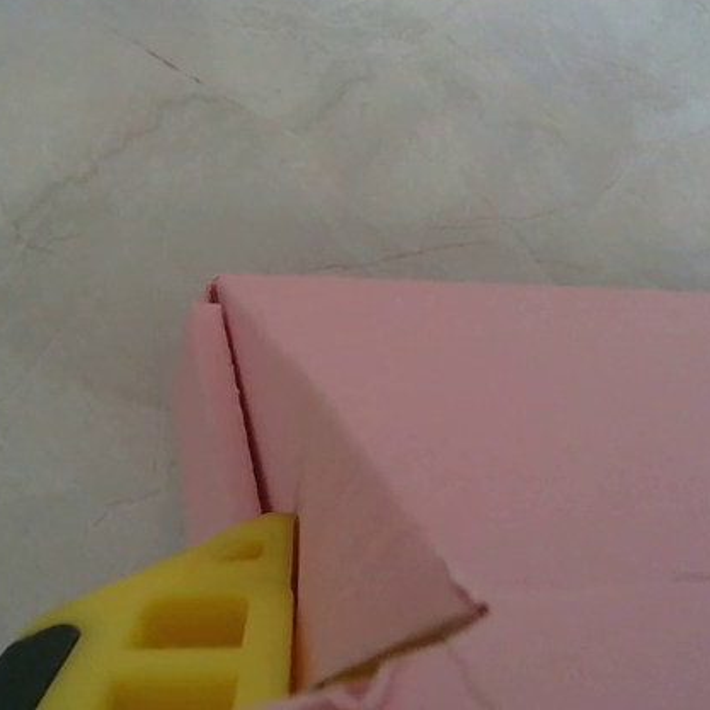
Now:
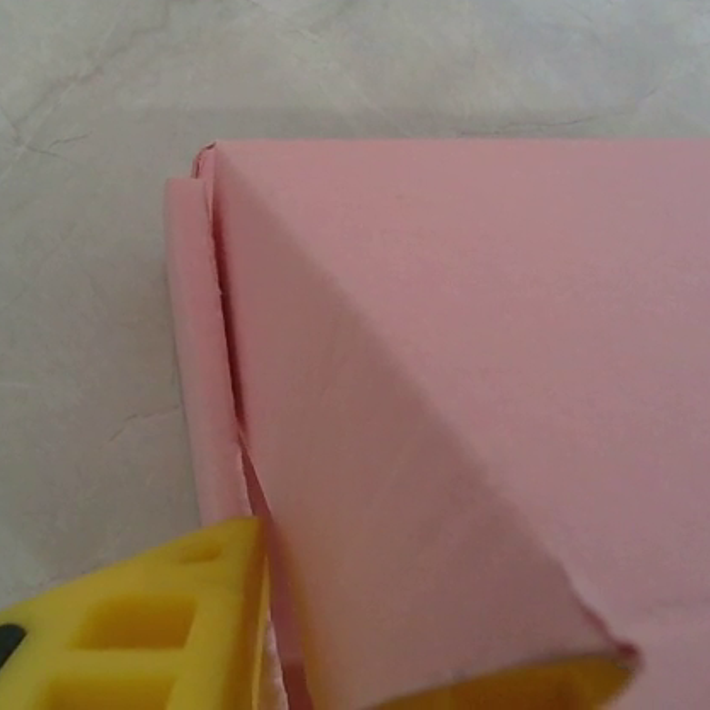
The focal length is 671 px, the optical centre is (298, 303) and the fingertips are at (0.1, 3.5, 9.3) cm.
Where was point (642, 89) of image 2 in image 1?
[602, 183]
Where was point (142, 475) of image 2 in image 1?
[123, 559]
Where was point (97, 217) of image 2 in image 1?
[89, 312]
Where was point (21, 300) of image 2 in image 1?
[15, 392]
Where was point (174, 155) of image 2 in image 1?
[164, 252]
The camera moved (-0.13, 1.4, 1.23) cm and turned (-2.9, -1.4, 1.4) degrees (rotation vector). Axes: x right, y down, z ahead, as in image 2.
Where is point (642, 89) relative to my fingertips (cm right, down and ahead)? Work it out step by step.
Same point in image 1: (602, 183)
Lens distortion: small
With the camera's turn undone = (602, 183) rotated by (2.9, 1.4, -1.4) degrees = (622, 138)
Disparity in y = 138 − 89 = 49 px
Pixels from centre = 138 − 303 = -165 px
Depth = (focal length × move down − pixels from centre × move ahead) / disparity = (671 × 1.4 − (-165) × 1.23) / 49 = (939.4 − (-202.95)) / 49 = 1142.35 / 49 = 23.3 cm
Right of the camera ≈ 12.1 cm
Down from the camera ≈ -7.5 cm
From the fingertips = (right, down, depth) − fingertips = (12.1, -7.5, 23.3) − (0.1, 3.5, 9.3) = (12.0, -11.0, 14.0) cm
Is that point where the fingertips would close? no
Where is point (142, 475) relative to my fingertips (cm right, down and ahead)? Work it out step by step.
Same point in image 1: (123, 559)
Lens distortion: small
With the camera's turn undone = (123, 559) rotated by (2.9, 1.4, -1.4) degrees = (149, 523)
Disparity in y = 523 − 475 = 48 px
Pixels from centre = 523 − 303 = 220 px
Depth = (focal length × move down − pixels from centre × move ahead) / disparity = (671 × 1.4 − 220 × 1.23) / 48 = (939.4 − 270.6) / 48 = 668.8 / 48 = 13.9 cm
Right of the camera = (x − centre x) × depth / focal length = (142 − 298) × 13.9 / 671 = -3.2 cm
Down from the camera = (y − centre y) × depth / focal length = (475 − 303) × 13.9 / 671 = 3.6 cm
From the fingertips = (right, down, depth) − fingertips = (-3.2, 3.6, 13.9) − (0.1, 3.5, 9.3) = (-3.3, 0.1, 4.6) cm
Is that point where the fingertips would close? no
